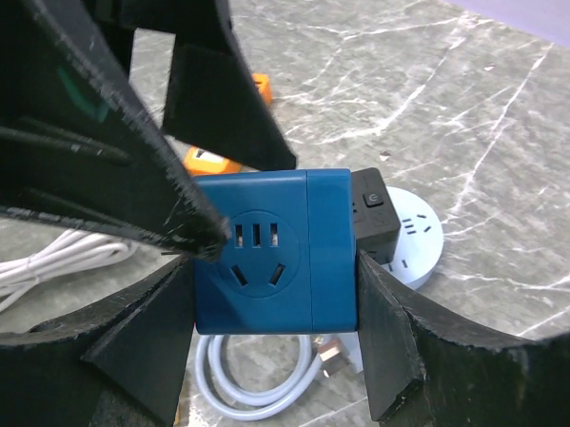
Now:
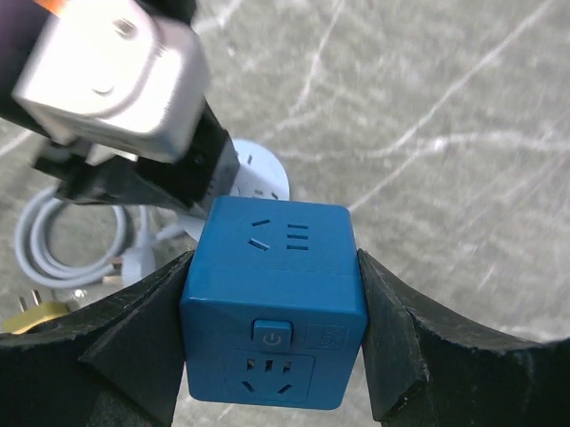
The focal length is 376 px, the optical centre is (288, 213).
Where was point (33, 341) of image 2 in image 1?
on the gripper
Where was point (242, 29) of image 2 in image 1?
[396, 141]
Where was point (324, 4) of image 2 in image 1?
[482, 129]
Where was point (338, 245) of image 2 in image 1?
moved
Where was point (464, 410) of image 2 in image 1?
on the gripper
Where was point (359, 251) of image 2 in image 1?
on the gripper
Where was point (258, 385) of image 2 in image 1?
out of view
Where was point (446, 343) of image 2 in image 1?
on the gripper
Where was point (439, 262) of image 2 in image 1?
out of view
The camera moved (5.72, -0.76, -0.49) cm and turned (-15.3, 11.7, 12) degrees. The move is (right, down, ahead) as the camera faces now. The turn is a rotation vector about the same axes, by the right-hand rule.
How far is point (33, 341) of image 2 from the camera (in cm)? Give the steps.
Match in image 1: it moves with the camera, so can't triangulate
Estimated depth ≈ 6.2 cm
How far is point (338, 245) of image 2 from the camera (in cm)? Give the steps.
Match in image 1: it moved, so can't triangulate
Estimated depth ≈ 13.7 cm
